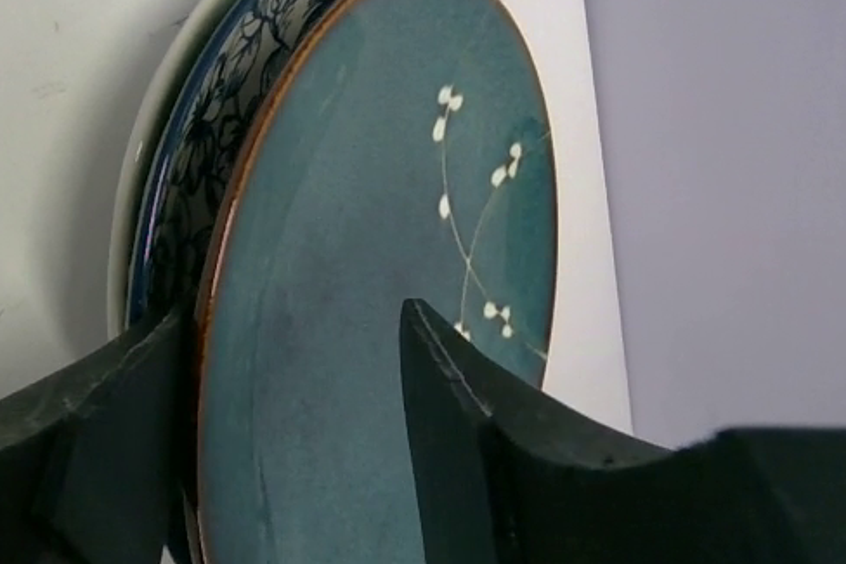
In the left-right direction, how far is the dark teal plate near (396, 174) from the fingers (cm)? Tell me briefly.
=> Approximately 2.8 cm right.
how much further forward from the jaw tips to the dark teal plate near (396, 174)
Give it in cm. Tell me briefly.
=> 7.0 cm or so.
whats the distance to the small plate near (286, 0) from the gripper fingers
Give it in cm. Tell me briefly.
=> Approximately 7.6 cm.
